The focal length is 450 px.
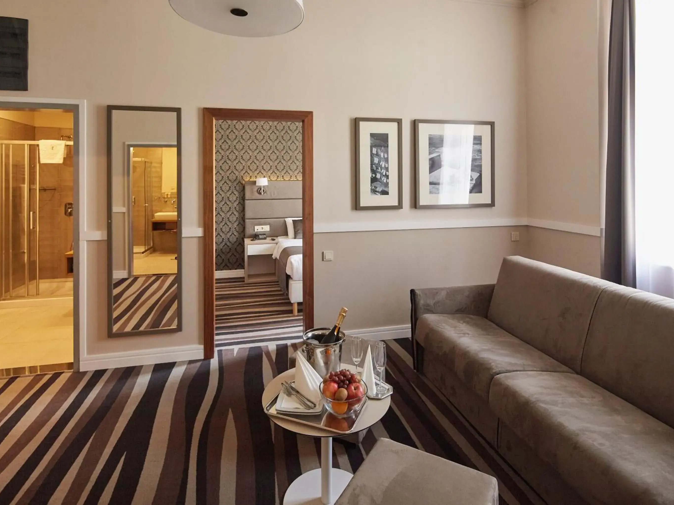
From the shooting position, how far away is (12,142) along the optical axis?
210 inches

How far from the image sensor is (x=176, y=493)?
2.13m

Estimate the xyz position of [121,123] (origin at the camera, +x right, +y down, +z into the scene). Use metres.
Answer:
(-1.72, -1.03, 3.55)

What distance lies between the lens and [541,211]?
4.39m

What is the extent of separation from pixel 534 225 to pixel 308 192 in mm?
2299

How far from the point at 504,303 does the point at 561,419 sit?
1470 mm

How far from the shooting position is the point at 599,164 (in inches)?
141

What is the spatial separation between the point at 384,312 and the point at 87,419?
8.43ft

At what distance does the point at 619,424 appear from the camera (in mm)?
1862

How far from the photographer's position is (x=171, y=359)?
3782 mm

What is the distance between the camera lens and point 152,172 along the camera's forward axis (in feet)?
12.7

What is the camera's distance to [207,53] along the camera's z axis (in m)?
3.70

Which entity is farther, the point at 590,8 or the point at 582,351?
the point at 590,8

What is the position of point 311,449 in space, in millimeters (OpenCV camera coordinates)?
(-142, 1099, 2496)

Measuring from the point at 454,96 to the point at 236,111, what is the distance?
6.83 ft

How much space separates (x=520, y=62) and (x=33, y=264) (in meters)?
6.23

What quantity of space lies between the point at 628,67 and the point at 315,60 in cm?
241

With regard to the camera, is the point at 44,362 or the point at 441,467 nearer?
the point at 441,467

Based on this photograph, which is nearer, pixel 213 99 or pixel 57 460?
pixel 57 460

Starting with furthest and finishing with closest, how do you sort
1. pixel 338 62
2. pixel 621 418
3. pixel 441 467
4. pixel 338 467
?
1. pixel 338 62
2. pixel 338 467
3. pixel 621 418
4. pixel 441 467

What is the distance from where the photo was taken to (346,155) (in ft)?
13.4

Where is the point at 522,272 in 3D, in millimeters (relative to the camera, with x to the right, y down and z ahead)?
(1321, 141, 3202)

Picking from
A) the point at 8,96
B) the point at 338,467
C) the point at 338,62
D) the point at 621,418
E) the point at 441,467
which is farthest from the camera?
the point at 338,62
